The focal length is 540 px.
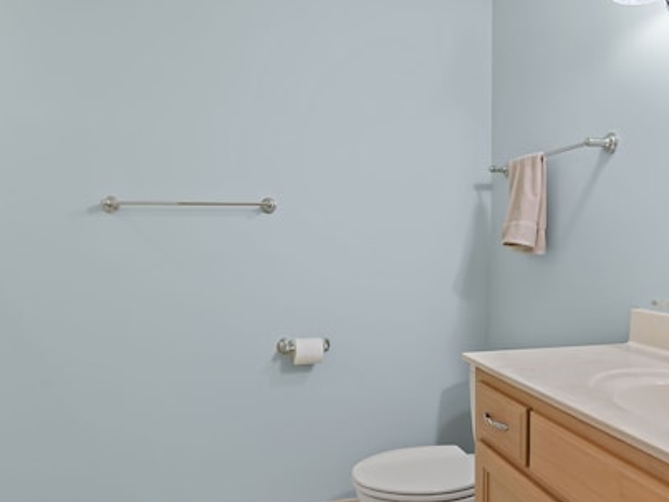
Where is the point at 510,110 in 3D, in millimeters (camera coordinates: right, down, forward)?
(706, -559, 2146)

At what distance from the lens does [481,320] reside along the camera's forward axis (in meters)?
2.31

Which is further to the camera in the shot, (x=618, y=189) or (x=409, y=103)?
(x=409, y=103)

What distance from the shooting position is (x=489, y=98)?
230 cm

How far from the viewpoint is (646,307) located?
1426 mm

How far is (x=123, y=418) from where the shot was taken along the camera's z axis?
2.03 meters

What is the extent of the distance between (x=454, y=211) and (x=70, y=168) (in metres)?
1.48

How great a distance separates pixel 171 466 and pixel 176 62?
1.52 metres

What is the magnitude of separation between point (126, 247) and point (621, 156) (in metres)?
1.69

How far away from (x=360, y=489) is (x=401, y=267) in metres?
0.91

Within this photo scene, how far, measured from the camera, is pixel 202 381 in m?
2.09

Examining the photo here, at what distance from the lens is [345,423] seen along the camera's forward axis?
2191 mm

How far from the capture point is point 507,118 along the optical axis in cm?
217

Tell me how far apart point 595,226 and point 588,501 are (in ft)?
3.20

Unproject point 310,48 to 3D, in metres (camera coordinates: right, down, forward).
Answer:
(-0.09, -0.79, 2.17)

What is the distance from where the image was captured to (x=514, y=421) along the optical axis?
3.70 ft

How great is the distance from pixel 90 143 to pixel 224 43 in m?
0.62

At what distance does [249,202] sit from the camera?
2.10 m

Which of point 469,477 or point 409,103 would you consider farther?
point 409,103

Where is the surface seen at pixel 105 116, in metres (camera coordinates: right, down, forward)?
(-0.82, -0.48, 2.02)

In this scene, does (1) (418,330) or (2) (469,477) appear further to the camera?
(1) (418,330)
